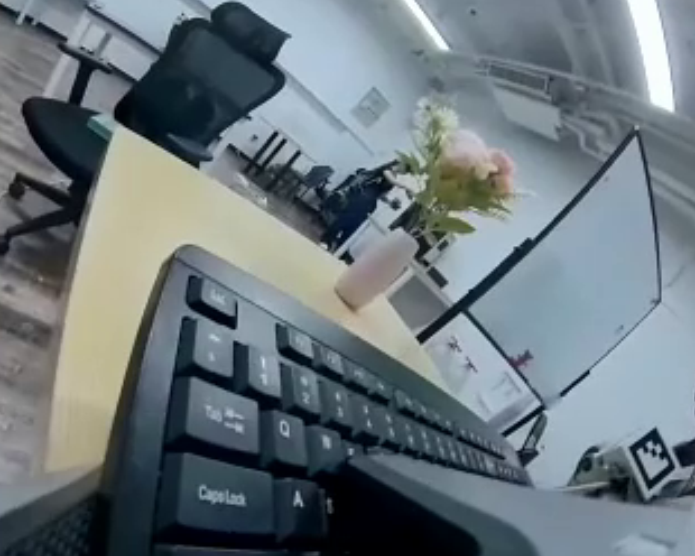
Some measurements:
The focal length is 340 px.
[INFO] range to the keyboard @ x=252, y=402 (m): 0.10
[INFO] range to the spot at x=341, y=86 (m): 4.87
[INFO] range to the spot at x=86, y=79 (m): 0.93
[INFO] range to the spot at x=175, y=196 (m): 0.33
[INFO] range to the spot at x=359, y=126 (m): 5.30
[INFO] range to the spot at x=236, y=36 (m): 1.22
